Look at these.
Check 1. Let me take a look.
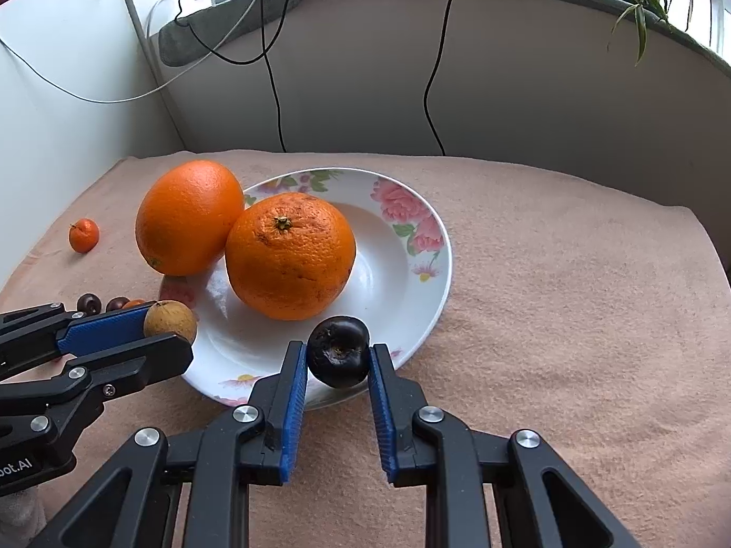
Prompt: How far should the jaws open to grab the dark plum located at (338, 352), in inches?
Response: 0.9

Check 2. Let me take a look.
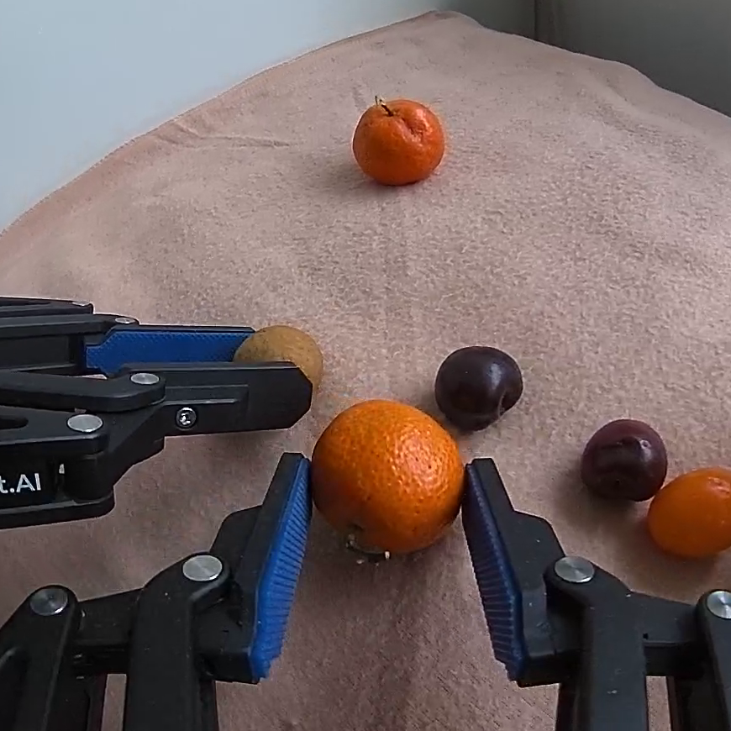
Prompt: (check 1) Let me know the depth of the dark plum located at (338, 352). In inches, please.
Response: 4.5

